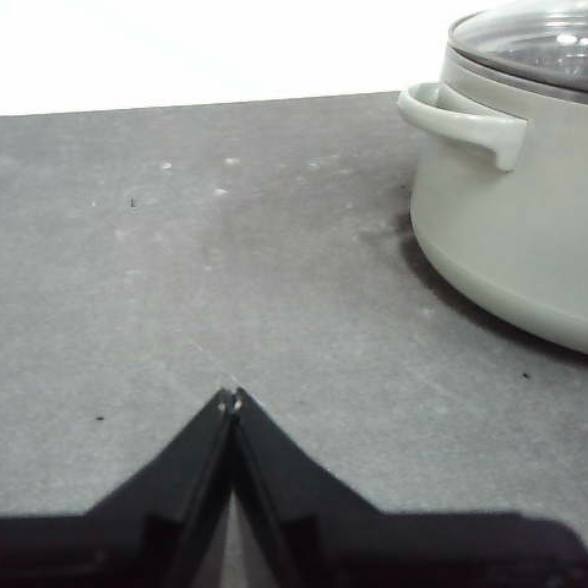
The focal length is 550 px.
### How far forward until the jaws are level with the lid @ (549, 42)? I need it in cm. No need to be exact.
28 cm

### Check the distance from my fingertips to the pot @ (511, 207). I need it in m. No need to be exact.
0.21 m

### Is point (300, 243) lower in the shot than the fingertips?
no

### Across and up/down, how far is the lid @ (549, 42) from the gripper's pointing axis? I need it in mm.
205 mm to the right, 98 mm up

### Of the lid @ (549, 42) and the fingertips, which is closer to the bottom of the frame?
the fingertips

